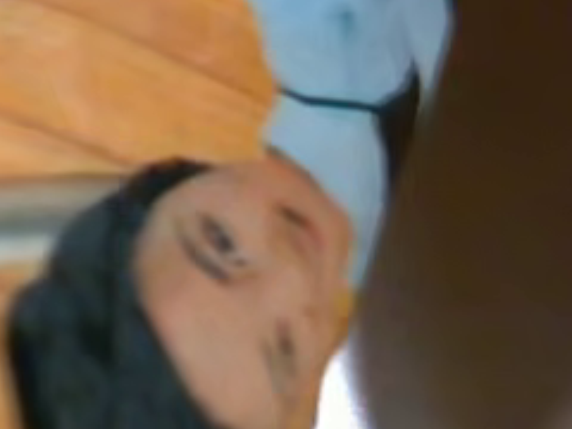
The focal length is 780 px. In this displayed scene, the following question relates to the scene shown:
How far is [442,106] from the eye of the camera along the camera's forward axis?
166 mm

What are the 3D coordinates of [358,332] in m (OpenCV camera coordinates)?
(0.016, 0.028, 0.191)

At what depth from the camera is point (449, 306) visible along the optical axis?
18.3 centimetres

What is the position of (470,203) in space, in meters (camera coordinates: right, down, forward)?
(0.037, -0.002, 0.173)

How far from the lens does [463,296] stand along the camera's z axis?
18.2 centimetres

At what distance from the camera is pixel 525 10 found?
6.17 inches

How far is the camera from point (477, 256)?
17.7 centimetres

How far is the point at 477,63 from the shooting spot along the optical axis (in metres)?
0.162

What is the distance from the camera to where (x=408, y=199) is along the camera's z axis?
0.175 m

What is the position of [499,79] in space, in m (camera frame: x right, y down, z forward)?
(0.039, -0.026, 0.162)

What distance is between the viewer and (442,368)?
19.0 centimetres

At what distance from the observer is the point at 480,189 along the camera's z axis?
0.563 ft
